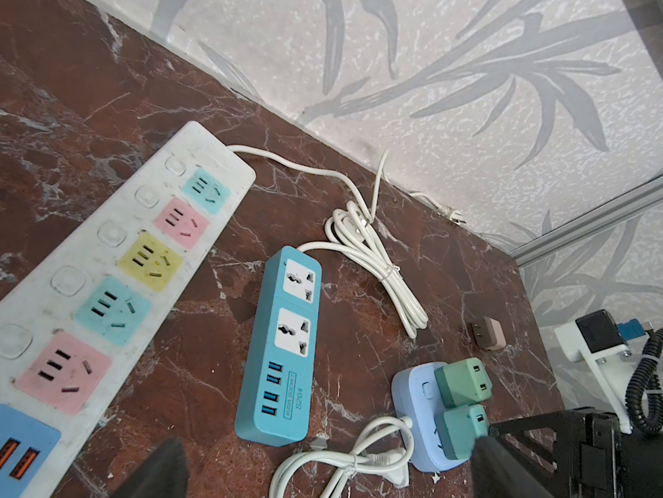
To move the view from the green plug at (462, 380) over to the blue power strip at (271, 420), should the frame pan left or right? left
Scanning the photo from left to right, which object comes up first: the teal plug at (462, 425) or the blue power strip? the blue power strip
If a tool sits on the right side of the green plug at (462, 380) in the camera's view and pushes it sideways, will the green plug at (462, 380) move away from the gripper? no
